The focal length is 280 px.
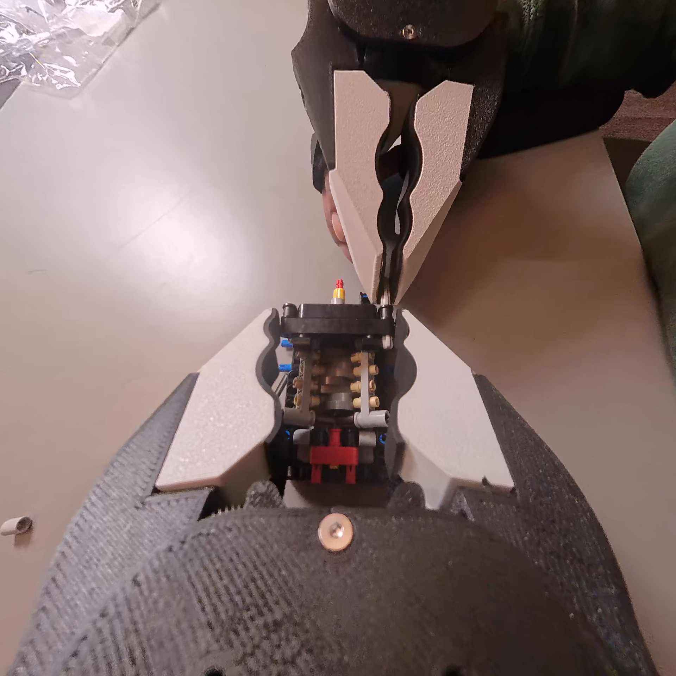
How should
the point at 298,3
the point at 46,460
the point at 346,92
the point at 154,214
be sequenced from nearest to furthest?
the point at 346,92 < the point at 46,460 < the point at 154,214 < the point at 298,3

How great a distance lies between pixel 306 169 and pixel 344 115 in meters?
0.13

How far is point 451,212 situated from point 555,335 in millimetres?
114

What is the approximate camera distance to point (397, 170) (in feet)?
0.61

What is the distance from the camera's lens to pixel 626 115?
128.3 cm

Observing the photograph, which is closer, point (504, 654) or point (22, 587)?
point (504, 654)

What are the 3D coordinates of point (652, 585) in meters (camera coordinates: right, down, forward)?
(0.147, 0.116, 0.133)

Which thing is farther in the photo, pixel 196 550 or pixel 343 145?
pixel 343 145

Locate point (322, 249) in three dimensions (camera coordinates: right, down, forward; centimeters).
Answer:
(-1.1, -6.6, 21.0)

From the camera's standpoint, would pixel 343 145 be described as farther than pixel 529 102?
No

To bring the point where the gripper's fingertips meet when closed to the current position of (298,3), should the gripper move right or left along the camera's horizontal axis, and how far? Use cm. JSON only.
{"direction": "left", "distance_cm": 4.7}

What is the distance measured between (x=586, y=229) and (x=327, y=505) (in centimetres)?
25.9

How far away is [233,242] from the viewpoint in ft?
0.71

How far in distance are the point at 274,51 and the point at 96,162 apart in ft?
0.71

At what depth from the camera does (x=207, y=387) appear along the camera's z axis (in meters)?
0.09

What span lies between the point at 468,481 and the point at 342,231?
13.2cm

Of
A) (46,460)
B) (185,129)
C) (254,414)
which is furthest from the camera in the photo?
(185,129)

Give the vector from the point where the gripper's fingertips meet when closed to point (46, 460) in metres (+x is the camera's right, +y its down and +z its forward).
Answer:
(-0.167, 0.084, 0.009)

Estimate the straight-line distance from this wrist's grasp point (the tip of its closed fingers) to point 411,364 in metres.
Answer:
0.07

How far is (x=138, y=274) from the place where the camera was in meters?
0.21

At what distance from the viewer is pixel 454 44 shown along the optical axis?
12.2 centimetres

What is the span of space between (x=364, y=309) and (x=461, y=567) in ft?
0.35

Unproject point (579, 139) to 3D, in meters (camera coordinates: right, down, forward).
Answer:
(0.206, -0.169, 0.242)

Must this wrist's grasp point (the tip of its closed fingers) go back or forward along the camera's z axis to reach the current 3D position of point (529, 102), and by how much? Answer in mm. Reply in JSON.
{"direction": "forward", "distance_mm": 78}

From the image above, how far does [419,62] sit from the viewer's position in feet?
0.42

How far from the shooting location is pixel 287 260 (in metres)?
0.21

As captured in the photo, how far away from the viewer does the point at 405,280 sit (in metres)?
0.14
